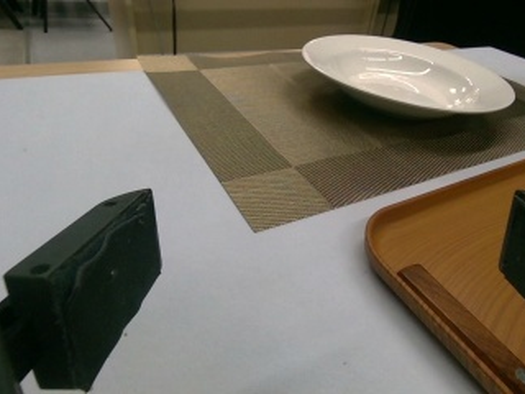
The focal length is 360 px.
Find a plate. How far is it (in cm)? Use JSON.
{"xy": [407, 73], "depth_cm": 42.4}
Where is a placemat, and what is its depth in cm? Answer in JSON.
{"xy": [289, 140], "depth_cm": 28.8}
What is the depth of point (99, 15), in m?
2.763
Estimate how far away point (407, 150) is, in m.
0.300
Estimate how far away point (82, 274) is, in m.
0.062
